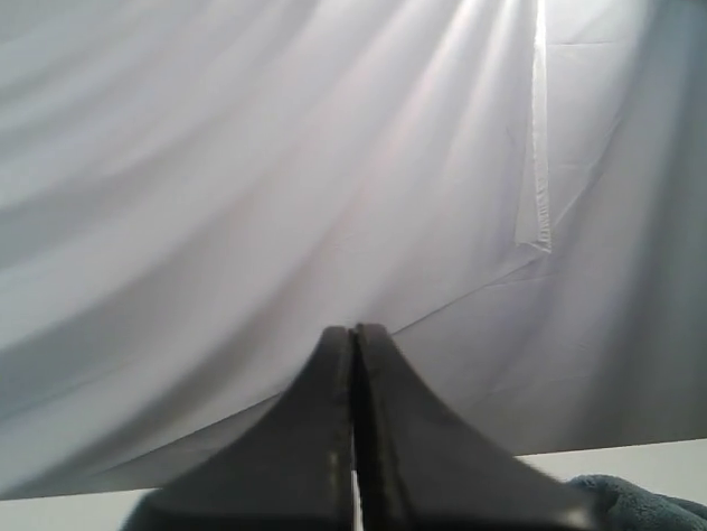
Tell me the distance from the viewpoint to the point at [301, 343]. Answer: roughly 1.176 m
What's the z-distance of the point at [474, 149] from the camera? Answer: roughly 1.142 m
Along the viewing direction, how far away is the point at [379, 122]? Answer: roughly 1.100 m
Guess how far the point at [493, 331] is from the lens. Answer: roughly 1.216 m
